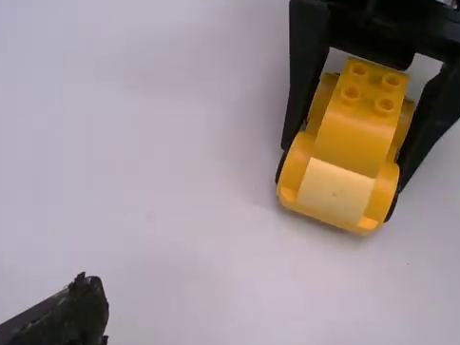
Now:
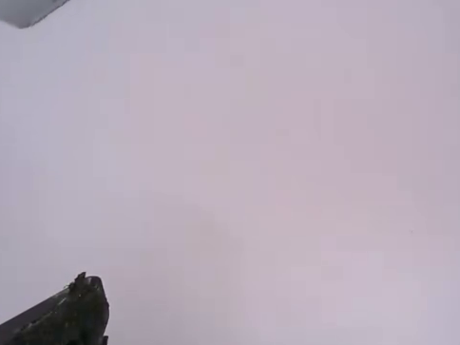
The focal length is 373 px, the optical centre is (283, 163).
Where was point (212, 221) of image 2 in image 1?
[40, 221]
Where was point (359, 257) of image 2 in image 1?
[205, 223]
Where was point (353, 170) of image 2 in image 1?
[194, 139]
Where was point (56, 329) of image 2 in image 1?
on the gripper
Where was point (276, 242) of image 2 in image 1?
[114, 228]
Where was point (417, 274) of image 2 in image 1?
[266, 227]
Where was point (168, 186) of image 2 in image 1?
out of view
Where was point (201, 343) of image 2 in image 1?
out of view
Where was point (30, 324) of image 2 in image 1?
on the gripper
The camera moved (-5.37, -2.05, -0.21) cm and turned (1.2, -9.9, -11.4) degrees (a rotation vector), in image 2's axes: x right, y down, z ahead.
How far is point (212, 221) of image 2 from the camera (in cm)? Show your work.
Match in image 1: (40, 221)
Lens distortion: small
Without the rotation = (40, 221) rotated by (-1.2, 9.9, 11.4) degrees = (116, 185)
Parallax in x = 116 − 212 = -96 px
Pixels from centre = 116 − 283 = -167 px
Depth = (focal length × move right − pixels from centre × move ahead) / parallax = (373 × (-5.37) − (-167) × (-0.21)) / (-96) = (-2003.01 − 35.07) / (-96) = -2038.08 / (-96) = 21.2 cm
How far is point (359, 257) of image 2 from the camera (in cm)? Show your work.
Match in image 1: (205, 223)
Lens distortion: small
Without the rotation = (205, 223) rotated by (-1.2, 9.9, 11.4) degrees = (259, 220)
Parallax in x = 259 − 359 = -100 px
Pixels from centre = 259 − 283 = -24 px
Depth = (focal length × move right − pixels from centre × move ahead) / parallax = (373 × (-5.37) − (-24) × (-0.21)) / (-100) = (-2003.01 − 5.04) / (-100) = -2008.05 / (-100) = 20.1 cm
